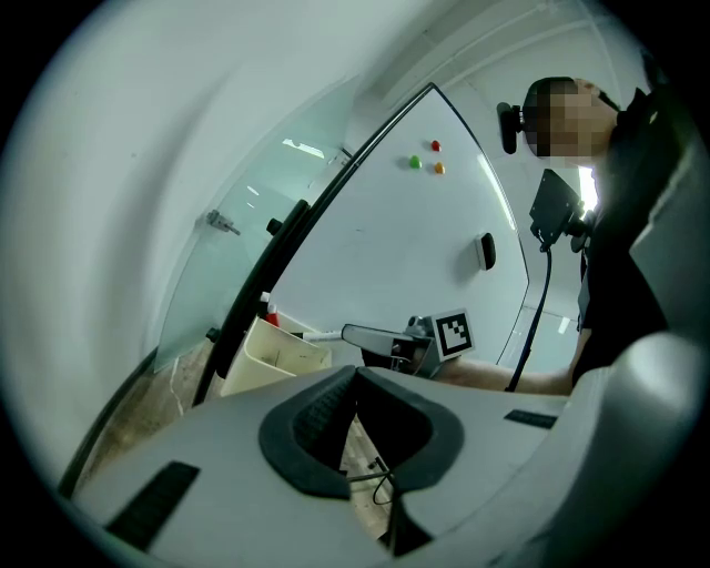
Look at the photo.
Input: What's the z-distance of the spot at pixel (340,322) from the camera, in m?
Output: 0.301m, roughly.
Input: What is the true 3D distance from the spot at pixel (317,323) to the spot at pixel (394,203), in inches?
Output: I get 10.5in.
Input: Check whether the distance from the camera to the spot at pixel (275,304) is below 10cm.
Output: No
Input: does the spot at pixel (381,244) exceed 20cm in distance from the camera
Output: Yes
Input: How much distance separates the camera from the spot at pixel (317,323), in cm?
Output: 28.5cm, roughly.
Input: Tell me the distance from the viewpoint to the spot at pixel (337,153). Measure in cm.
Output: The spot at pixel (337,153) sits about 156.5cm away.
